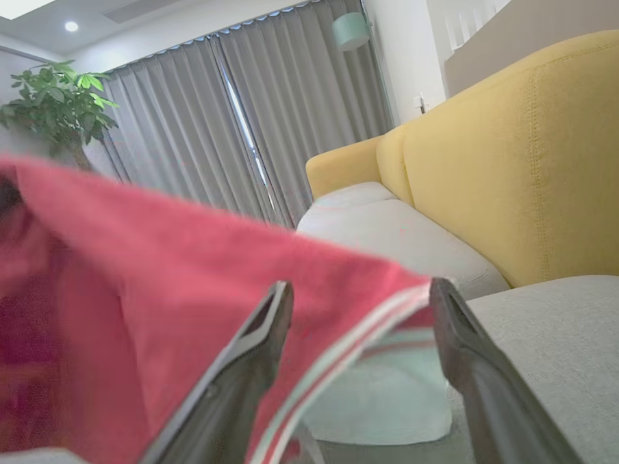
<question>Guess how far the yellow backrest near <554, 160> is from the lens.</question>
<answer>47.1 centimeters</answer>
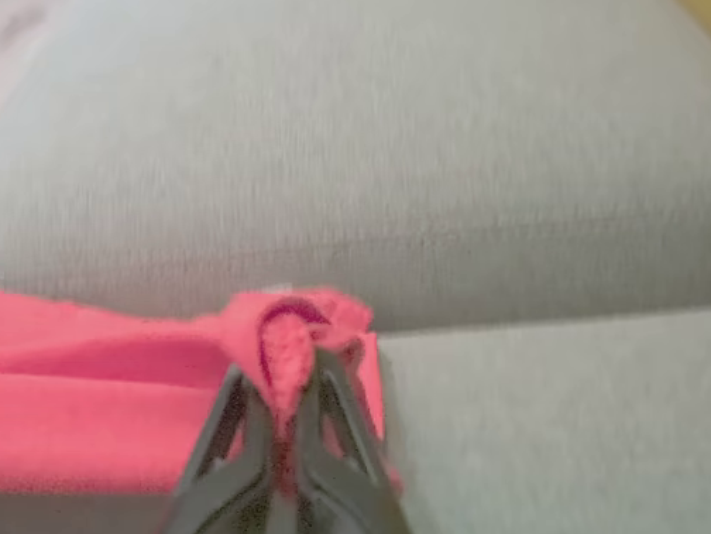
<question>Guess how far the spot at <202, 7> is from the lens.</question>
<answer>57.2 centimeters</answer>
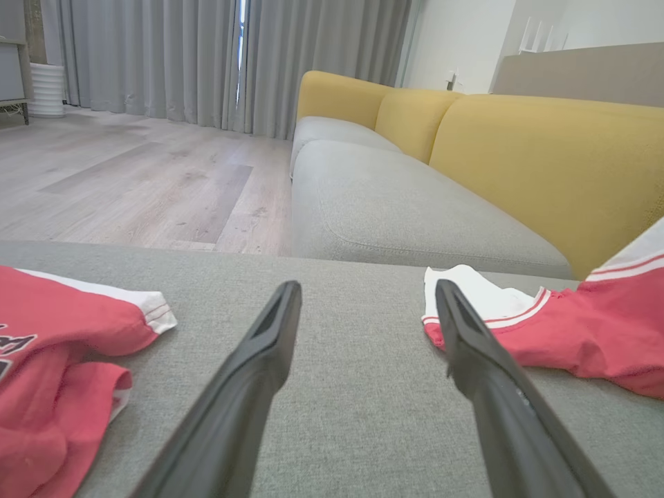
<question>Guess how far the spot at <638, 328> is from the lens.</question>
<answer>25.8 centimeters</answer>
